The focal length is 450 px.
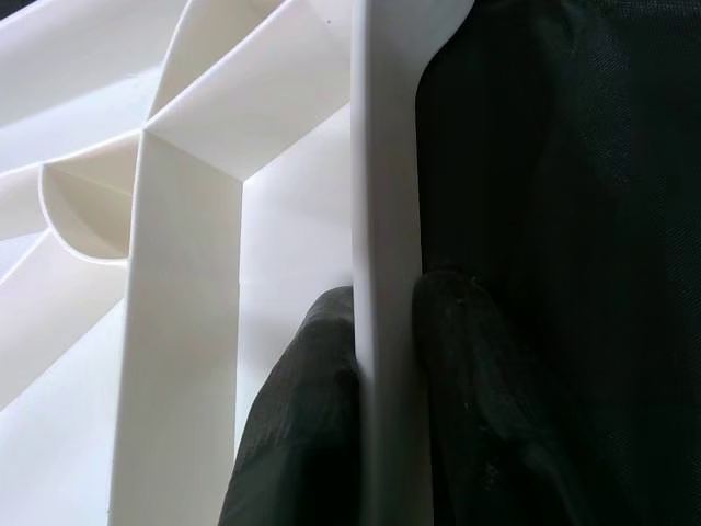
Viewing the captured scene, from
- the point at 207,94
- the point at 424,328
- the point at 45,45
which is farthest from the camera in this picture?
the point at 45,45

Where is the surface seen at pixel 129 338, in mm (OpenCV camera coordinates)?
(-48, 16, 95)

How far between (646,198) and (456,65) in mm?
54

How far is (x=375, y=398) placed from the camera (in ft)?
0.212

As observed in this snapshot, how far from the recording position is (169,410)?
10.1 centimetres

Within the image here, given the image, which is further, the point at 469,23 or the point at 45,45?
the point at 45,45

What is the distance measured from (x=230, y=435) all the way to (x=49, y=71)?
0.537ft

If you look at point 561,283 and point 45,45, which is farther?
point 45,45

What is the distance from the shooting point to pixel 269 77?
0.109 m

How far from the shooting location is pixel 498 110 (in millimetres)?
101

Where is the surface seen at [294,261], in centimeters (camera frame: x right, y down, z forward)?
(-1.7, 0.0, 12.3)

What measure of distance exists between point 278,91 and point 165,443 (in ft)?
0.290

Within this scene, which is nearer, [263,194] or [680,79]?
[680,79]

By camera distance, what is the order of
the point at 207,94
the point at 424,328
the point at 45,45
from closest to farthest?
the point at 424,328 < the point at 207,94 < the point at 45,45

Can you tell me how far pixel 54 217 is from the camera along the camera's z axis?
11.7 cm

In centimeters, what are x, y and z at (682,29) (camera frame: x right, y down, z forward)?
(6.3, -4.4, 8.4)

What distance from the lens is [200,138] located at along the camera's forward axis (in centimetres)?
12.1

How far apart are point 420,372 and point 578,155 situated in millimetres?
54

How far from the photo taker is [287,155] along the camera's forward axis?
134mm

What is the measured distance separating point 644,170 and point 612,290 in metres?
0.024

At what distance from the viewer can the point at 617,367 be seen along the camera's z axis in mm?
77

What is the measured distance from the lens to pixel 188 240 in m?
0.119
